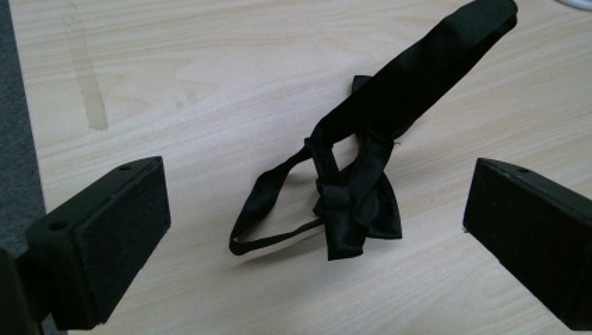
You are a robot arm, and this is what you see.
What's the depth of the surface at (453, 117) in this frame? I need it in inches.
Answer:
8.0
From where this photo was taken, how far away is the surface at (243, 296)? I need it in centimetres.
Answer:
15.4
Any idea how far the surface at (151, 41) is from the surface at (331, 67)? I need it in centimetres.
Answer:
11.3
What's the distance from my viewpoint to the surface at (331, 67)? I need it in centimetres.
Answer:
19.8
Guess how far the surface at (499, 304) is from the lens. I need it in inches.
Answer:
6.8
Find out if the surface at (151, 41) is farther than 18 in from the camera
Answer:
no
